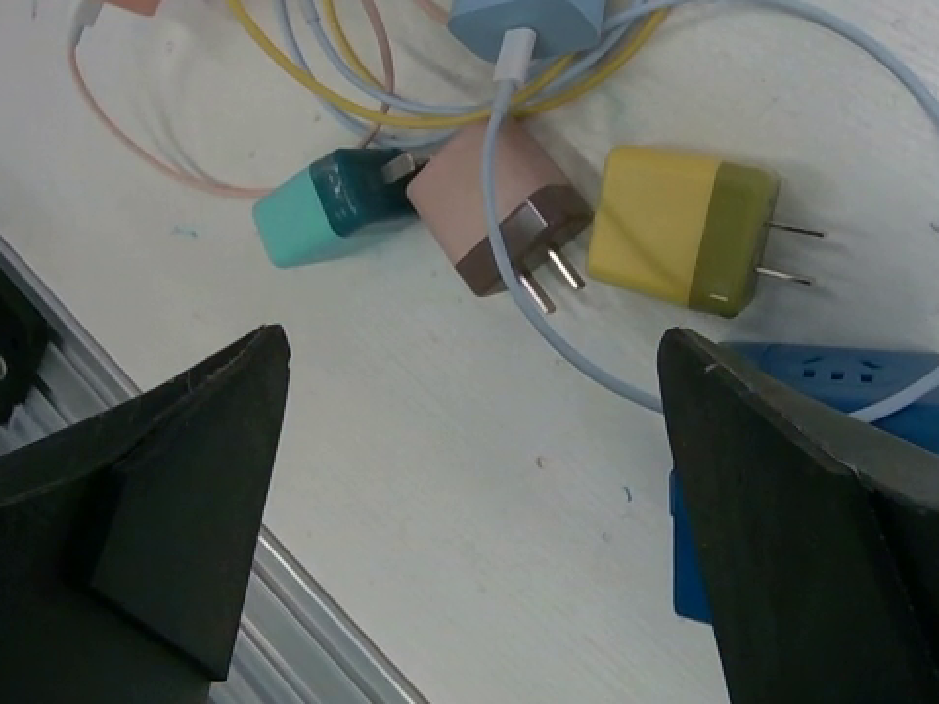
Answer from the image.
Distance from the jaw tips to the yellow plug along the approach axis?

56 mm ahead.

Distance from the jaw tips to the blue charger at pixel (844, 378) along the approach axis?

13 mm ahead.

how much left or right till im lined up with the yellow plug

Close to 56 mm to the right.

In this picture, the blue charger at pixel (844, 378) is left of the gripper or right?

Pretty sure it's right.

